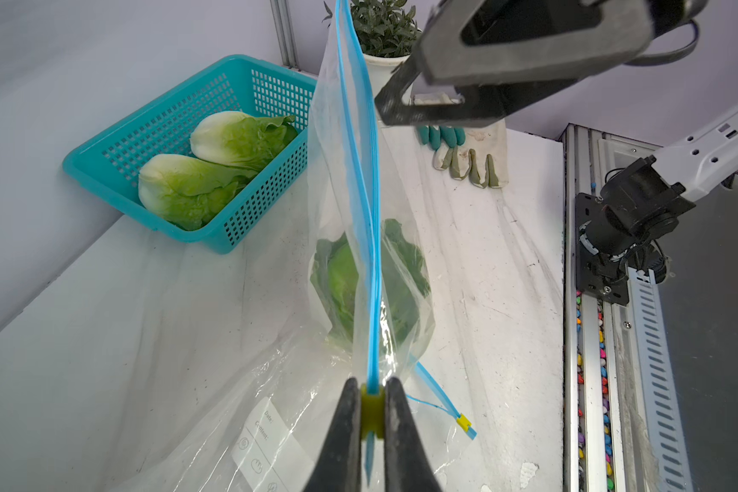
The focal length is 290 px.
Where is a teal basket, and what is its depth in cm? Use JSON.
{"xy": [247, 84], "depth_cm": 59.4}
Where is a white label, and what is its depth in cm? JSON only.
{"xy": [270, 457], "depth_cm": 31.9}
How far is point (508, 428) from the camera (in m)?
0.345
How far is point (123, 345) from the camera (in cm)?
37.3
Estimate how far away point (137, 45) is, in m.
0.448
